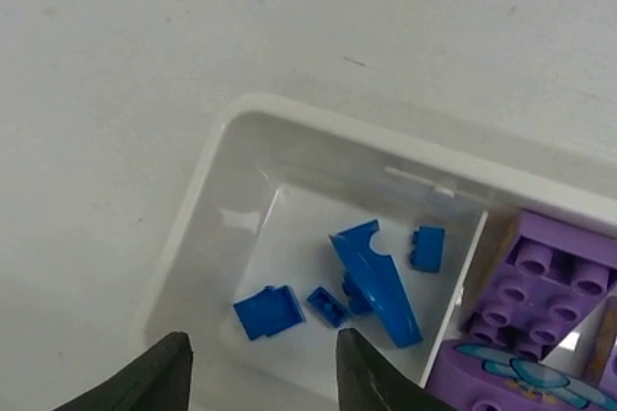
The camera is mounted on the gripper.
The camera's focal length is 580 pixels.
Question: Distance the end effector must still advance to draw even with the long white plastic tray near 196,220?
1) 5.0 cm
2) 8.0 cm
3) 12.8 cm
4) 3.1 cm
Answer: 1) 5.0 cm

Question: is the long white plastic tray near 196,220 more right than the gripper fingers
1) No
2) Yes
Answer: 1) No

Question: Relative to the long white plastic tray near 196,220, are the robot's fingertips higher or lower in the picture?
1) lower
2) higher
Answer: 1) lower

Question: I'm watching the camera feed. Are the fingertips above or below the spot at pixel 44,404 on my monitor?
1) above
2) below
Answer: 1) above

